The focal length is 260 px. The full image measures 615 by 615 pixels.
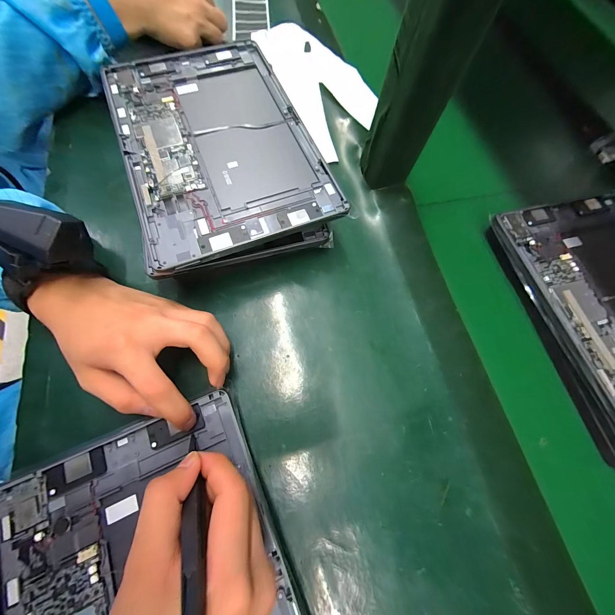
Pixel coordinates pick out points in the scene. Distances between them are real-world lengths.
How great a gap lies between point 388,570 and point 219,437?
15.5cm

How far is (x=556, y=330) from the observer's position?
0.238 meters

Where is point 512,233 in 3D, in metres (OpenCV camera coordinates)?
(0.213, -0.077, 0.274)

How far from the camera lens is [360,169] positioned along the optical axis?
0.311 meters

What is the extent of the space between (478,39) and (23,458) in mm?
447

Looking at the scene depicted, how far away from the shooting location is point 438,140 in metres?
0.421

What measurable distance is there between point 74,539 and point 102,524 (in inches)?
0.65

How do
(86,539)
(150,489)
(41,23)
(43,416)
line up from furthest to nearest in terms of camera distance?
1. (41,23)
2. (43,416)
3. (86,539)
4. (150,489)

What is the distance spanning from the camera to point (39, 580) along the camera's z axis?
16.8 cm

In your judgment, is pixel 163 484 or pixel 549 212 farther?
pixel 549 212

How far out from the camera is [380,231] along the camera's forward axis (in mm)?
282

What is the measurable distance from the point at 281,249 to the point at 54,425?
234 mm

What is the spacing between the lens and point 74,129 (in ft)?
1.066

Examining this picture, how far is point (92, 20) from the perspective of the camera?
0.926ft

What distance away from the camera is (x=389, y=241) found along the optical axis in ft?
0.919

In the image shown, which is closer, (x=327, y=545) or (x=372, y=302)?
(x=327, y=545)

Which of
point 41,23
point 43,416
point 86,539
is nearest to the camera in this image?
point 86,539

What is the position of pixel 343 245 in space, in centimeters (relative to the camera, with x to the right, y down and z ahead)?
(3.9, -6.7, 28.2)

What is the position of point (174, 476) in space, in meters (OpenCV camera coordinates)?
(-0.078, 0.099, 0.154)

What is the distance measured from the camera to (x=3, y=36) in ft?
0.825

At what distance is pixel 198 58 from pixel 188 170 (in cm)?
15.9

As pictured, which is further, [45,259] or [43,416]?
[43,416]

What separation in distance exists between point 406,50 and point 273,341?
25.3 cm
